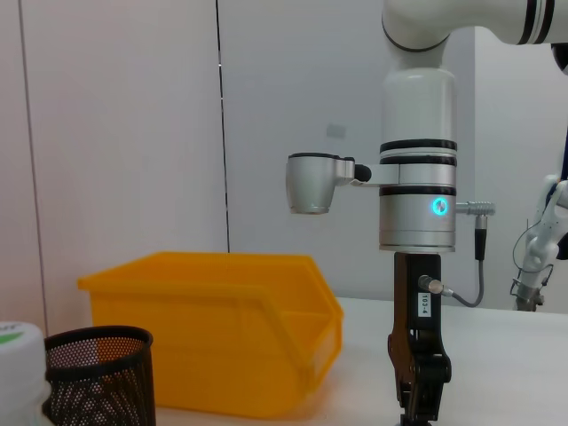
Prompt: Can you see whether pixel [516, 149] or pixel [296, 48] is farther from the camera? Answer in a sentence.
Response: I'd go with pixel [516, 149].

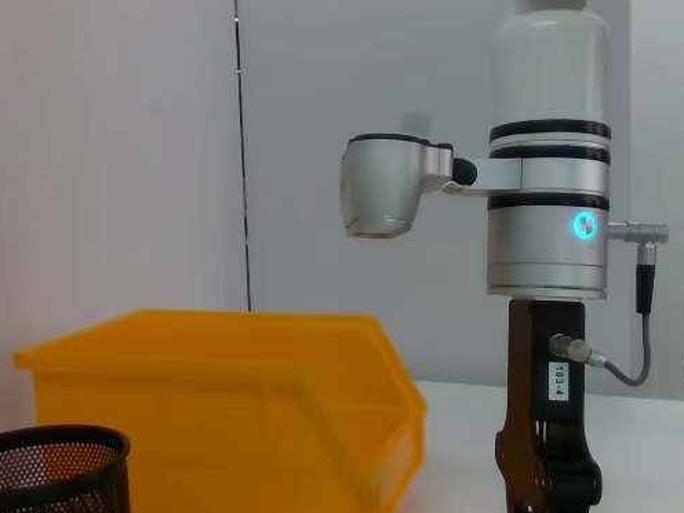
Prompt: Can you see whether pixel [681, 171] or pixel [137, 248] is farther from the camera? Answer in a sentence.
Response: I'd go with pixel [681, 171].

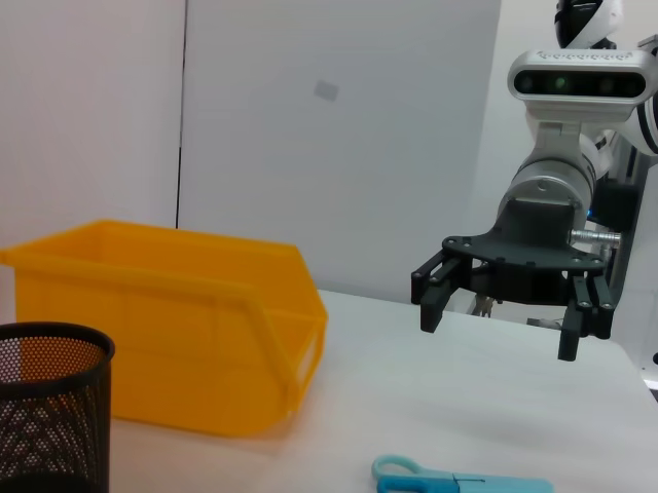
Prompt: Can you see whether pixel [337, 54] or pixel [656, 316] is farther from the camera? Answer in a sentence.
Response: I'd go with pixel [656, 316].

